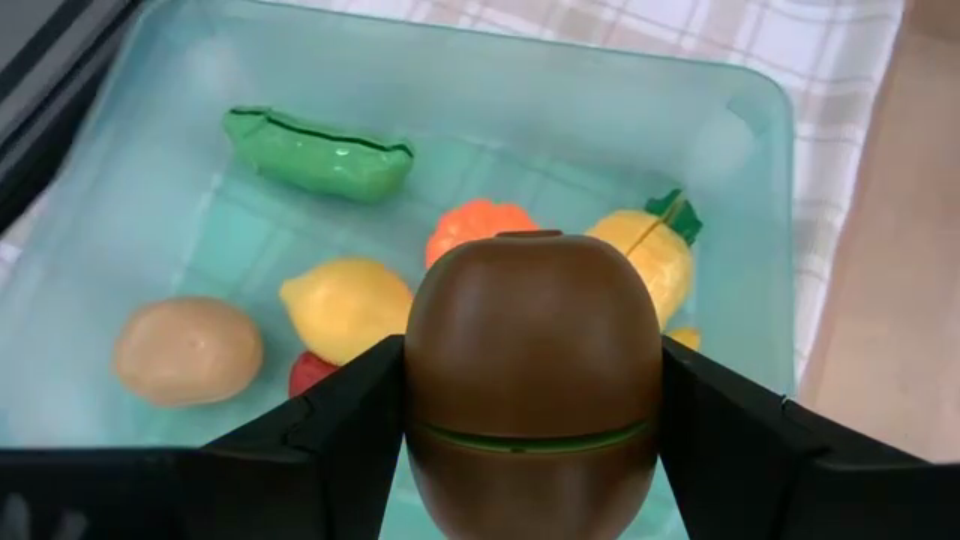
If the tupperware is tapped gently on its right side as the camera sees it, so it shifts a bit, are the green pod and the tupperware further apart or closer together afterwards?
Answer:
closer together
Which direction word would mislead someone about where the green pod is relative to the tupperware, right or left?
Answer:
right
